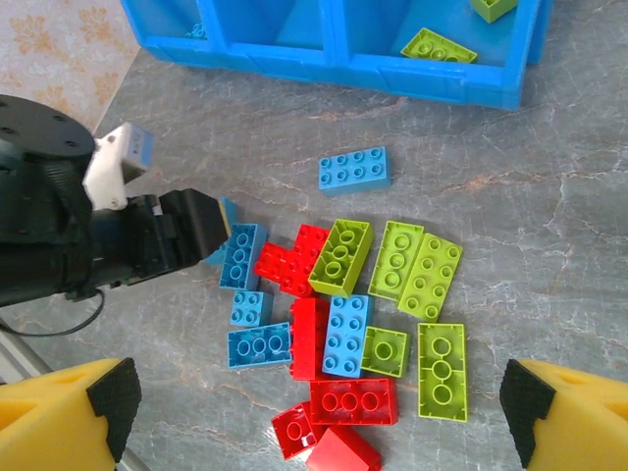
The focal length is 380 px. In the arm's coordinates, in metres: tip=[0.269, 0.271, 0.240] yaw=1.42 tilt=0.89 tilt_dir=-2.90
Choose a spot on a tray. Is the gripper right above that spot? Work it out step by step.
Tray: at (334, 69)
Going straight down, the gripper lands at: (445, 372)
Gap right in the picture ≈ -0.064 m
Gap up in the picture ≈ 0.261 m
Picture right, in the arm's axes = (cos(yaw), sin(yaw)) = (cos(1.42), sin(1.42)) = (0.150, 0.989)
Picture up, in the arm's axes = (-sin(yaw), cos(yaw)) = (-0.989, 0.150)
Move = gap right × picture right + gap up × picture up = -0.064 × (0.150, 0.989) + 0.261 × (-0.989, 0.150) = (-0.268, -0.024) m
Goal = tip + move = (0.269, 0.271) + (-0.268, -0.024) = (0.001, 0.247) m
Distance to move = √((-0.268)² + (-0.024)²) = 0.269 m
Lined up (within 0.02 m)? 0.269 ≥ 0.02, so no
